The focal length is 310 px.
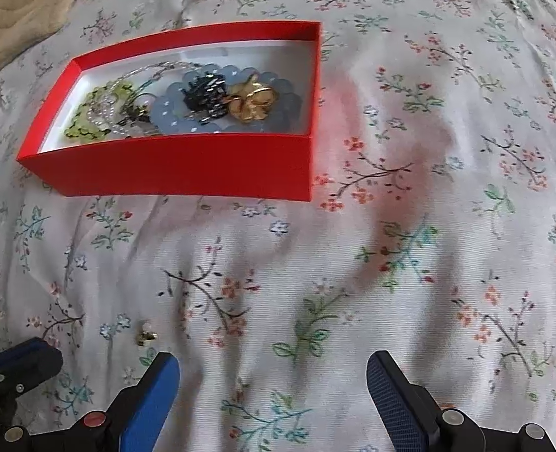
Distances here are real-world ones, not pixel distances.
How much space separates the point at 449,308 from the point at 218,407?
4.87 inches

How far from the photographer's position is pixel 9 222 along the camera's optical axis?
192mm

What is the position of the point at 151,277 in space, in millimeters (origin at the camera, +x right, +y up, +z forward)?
(-69, -27, 158)

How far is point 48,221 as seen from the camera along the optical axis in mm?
180

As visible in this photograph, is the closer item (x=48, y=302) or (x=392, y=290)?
(x=392, y=290)

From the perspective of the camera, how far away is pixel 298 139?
119 millimetres

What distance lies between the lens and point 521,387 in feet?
0.36

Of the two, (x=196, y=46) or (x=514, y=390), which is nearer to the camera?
(x=514, y=390)

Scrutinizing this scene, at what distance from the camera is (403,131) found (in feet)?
0.58

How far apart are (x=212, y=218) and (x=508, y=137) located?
7.99 inches

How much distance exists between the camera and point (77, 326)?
0.503 feet

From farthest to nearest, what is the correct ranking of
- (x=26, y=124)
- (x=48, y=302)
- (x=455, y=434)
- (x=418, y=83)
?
(x=26, y=124), (x=418, y=83), (x=48, y=302), (x=455, y=434)

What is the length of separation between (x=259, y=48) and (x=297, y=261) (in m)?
0.13

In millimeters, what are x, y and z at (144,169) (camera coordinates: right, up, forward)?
(-70, 32, 151)

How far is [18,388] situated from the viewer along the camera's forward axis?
101 millimetres

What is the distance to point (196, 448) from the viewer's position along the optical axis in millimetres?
122

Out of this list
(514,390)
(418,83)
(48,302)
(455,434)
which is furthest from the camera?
(418,83)

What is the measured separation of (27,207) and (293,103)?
0.21 metres

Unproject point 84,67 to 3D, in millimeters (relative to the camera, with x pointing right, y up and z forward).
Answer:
(-142, 126, 179)

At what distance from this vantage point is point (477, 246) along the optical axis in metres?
0.14

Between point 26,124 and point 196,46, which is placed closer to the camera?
point 196,46

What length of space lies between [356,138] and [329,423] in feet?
0.52

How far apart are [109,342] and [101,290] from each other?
0.102 ft
